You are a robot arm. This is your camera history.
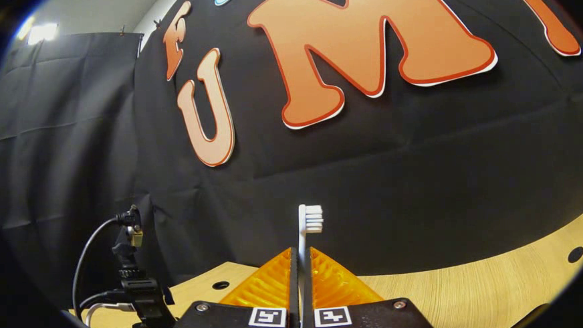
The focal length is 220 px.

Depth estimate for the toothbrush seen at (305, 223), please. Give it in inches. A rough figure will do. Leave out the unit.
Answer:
6
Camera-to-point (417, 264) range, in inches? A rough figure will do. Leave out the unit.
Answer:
12
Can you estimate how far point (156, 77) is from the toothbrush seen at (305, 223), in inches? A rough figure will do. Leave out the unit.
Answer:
36
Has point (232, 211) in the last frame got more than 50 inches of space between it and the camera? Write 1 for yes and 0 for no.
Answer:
0
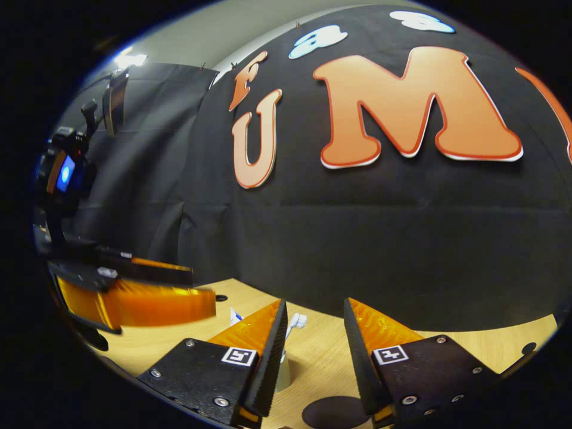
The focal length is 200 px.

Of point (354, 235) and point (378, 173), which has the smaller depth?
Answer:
point (378, 173)
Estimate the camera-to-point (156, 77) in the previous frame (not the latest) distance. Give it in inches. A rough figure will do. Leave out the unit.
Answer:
27
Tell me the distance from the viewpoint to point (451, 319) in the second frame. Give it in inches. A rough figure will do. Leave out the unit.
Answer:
7
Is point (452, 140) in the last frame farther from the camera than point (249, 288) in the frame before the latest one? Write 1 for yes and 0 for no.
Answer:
1
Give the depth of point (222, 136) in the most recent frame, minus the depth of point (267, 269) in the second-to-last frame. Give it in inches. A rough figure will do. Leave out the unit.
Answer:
23
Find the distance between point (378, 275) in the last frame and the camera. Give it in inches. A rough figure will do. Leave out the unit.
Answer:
11
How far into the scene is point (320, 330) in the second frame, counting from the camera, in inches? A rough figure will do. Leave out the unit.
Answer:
12
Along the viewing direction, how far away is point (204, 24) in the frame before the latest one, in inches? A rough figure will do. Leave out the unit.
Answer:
18
